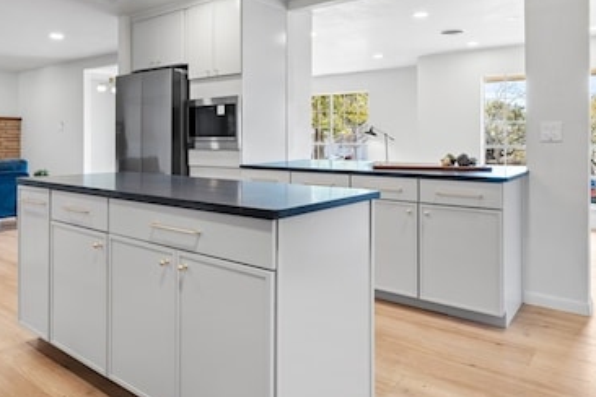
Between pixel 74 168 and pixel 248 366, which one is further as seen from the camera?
pixel 74 168

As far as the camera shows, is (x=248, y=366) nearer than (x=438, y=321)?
Yes

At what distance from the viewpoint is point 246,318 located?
5.00 feet

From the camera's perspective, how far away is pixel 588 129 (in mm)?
2925

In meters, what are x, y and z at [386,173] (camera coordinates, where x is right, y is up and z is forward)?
(0.56, 0.17, 3.11)

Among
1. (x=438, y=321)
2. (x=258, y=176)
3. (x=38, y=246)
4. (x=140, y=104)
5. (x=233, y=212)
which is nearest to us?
(x=233, y=212)

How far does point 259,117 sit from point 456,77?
13.3ft

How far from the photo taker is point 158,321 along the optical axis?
1811 mm

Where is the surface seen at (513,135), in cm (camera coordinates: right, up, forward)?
(300, 90, 675)

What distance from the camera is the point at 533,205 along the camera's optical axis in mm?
3098

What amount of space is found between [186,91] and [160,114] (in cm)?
32

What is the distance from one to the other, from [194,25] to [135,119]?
1084 millimetres

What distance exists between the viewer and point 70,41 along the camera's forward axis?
240 inches

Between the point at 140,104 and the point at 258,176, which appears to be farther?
the point at 140,104

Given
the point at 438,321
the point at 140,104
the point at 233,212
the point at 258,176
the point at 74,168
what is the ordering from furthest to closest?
the point at 74,168 → the point at 140,104 → the point at 258,176 → the point at 438,321 → the point at 233,212

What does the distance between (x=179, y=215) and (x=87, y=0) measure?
3.55m

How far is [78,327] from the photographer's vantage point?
2.22 metres

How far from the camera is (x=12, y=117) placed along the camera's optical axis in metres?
8.80

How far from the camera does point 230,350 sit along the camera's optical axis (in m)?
1.58

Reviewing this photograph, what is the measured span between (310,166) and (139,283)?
6.31 ft

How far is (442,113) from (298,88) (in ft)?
11.1

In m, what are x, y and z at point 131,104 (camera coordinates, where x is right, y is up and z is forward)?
(-1.63, 0.92, 4.62)

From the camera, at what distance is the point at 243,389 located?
1.57m
